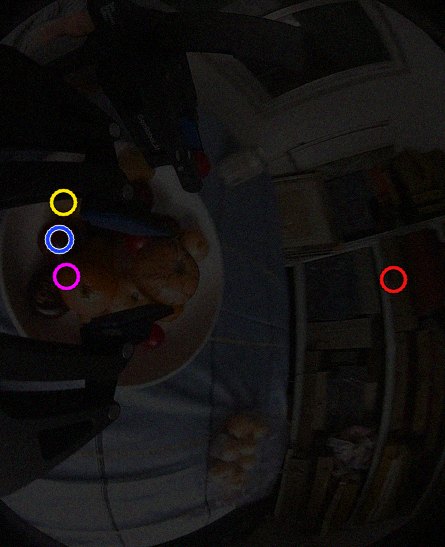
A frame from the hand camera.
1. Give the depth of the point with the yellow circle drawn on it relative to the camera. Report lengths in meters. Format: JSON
{"value_m": 0.130}
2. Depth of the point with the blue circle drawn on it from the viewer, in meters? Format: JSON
{"value_m": 0.124}
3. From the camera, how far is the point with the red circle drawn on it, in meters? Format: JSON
{"value_m": 0.828}
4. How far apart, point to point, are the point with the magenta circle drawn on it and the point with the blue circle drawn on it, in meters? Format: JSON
{"value_m": 0.035}
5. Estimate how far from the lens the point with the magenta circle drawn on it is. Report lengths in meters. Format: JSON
{"value_m": 0.113}
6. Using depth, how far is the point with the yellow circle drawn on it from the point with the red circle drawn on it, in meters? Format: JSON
{"value_m": 1.258}
